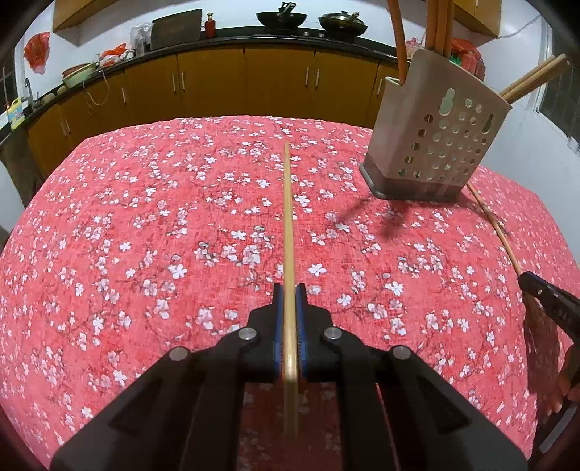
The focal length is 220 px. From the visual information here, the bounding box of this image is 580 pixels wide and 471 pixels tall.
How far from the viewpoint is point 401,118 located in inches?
5.60

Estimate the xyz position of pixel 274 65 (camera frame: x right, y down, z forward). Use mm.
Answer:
(-81, -918, 940)

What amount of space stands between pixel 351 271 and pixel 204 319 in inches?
3.86

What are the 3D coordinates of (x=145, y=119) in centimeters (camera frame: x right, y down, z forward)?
(-92.2, -75.2, 105.9)

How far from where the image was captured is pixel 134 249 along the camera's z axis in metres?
0.14

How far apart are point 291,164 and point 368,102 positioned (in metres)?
1.26

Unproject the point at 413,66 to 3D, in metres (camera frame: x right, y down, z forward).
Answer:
(0.090, -0.123, 0.106)

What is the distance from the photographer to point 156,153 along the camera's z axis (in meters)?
0.22

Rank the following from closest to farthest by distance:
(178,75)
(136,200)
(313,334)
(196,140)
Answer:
(313,334) → (136,200) → (196,140) → (178,75)

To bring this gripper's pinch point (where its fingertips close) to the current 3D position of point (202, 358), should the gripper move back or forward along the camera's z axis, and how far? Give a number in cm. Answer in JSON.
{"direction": "back", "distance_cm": 6.6}

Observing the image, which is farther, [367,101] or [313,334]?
[367,101]

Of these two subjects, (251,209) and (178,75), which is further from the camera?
(178,75)

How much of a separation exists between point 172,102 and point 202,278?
137.4cm

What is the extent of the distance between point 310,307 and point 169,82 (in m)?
1.42

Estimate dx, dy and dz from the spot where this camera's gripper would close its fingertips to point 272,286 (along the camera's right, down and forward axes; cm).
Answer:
(-1.0, -0.5, 0.3)

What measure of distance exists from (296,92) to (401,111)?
118.3cm

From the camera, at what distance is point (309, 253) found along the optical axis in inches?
5.97

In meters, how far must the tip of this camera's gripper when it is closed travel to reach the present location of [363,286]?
0.05

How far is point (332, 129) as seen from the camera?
282 millimetres

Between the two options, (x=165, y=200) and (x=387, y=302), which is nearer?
(x=387, y=302)

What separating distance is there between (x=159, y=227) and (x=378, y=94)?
141.2cm

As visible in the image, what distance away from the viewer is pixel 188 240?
0.488 ft

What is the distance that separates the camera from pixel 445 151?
157 millimetres

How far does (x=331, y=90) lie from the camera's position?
1.06 m

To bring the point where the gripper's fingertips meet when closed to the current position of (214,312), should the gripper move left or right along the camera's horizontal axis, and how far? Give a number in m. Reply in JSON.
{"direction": "left", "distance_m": 0.043}

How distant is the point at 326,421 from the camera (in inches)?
3.31

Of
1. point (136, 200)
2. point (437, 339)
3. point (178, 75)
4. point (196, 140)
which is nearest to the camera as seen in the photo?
point (437, 339)
